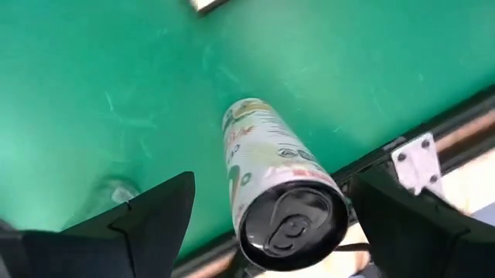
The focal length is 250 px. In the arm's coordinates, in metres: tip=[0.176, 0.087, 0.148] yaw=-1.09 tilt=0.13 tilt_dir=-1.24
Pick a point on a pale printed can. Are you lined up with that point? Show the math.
Pale printed can: pixel (270, 181)
Where the gripper would land: (270, 172)
Gap right in the picture ≈ -0.002 m
Gap up in the picture ≈ -0.001 m
Picture right, in the arm's axes = (cos(yaw), sin(yaw)) = (cos(-1.09), sin(-1.09)) = (0.462, -0.887)
Picture up, in the arm's axes = (-sin(yaw), cos(yaw)) = (0.887, 0.462)
Move = gap right · picture right + gap up · picture up = -0.002 · (0.462, -0.887) + (-0.001) · (0.887, 0.462) = (-0.002, 0.001) m
New position = tip + move = (0.176, 0.087) + (-0.002, 0.001) = (0.174, 0.088) m
Distance to move = √((-0.002)² + 0.001²) = 0.002 m
Lined up (within 0.02 m)? 0.002 < 0.02, so yes
